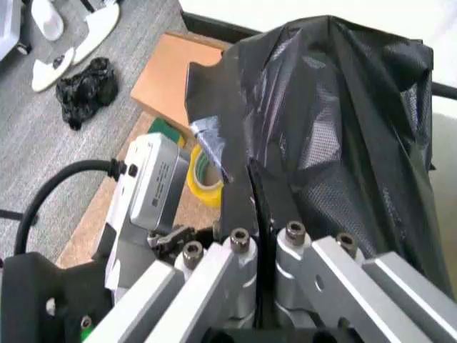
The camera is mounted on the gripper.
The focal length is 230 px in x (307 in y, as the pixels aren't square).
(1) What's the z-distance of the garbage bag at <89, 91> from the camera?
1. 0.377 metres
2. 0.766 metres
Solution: 2. 0.766 metres
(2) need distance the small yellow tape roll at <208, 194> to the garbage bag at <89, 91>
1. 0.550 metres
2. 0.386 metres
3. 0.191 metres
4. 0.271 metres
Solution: 1. 0.550 metres
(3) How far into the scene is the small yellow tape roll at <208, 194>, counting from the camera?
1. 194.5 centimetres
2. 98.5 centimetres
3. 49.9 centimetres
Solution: 3. 49.9 centimetres
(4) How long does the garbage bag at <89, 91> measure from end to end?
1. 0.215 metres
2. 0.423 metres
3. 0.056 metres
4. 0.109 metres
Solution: 1. 0.215 metres
